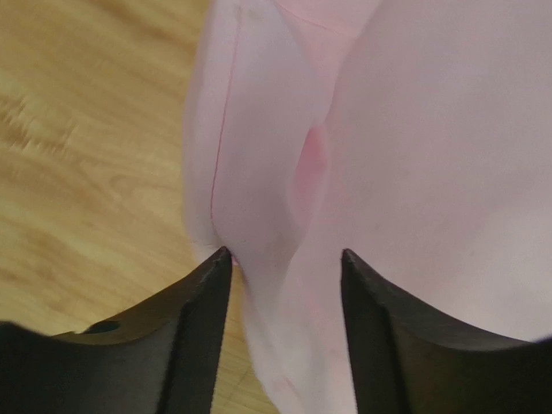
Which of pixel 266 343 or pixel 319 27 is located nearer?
pixel 319 27

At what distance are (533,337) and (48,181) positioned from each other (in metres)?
0.322

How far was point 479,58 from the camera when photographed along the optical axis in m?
0.207

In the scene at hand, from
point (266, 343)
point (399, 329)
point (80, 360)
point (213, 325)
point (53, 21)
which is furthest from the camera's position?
point (266, 343)

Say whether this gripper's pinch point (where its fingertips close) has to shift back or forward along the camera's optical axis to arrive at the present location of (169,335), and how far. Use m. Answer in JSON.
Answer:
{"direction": "back", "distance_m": 0.076}

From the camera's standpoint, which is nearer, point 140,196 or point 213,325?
point 213,325

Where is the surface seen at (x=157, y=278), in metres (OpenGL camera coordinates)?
(-0.072, -0.044, -0.229)

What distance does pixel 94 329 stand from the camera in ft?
0.252

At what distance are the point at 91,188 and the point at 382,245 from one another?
17.5 cm

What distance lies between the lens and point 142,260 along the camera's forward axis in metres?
0.226

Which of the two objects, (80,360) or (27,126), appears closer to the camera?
(80,360)

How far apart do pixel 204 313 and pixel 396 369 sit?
52 millimetres

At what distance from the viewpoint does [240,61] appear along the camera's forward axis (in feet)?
0.647

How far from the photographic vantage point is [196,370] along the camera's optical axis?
0.306 ft

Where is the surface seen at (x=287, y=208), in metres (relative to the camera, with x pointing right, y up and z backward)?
(0.007, -0.001, -0.216)

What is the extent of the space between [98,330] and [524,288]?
0.259 m

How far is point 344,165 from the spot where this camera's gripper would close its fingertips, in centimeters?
8.7

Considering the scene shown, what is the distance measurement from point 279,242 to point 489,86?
0.151m

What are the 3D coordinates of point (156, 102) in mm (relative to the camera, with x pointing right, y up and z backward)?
(-66, 58, -208)

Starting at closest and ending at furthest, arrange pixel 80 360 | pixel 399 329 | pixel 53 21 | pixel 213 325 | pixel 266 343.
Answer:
pixel 80 360, pixel 399 329, pixel 213 325, pixel 53 21, pixel 266 343

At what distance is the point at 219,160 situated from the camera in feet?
0.687

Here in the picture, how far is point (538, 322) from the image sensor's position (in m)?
0.242

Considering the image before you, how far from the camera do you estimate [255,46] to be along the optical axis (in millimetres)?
195

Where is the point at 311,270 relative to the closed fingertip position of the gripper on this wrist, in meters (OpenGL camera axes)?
(0.018, -0.019, -0.080)

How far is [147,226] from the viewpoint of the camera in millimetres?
222

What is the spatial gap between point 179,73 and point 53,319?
0.168 metres

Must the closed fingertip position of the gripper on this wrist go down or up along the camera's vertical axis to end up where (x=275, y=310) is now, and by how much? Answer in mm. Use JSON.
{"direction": "down", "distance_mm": 44}
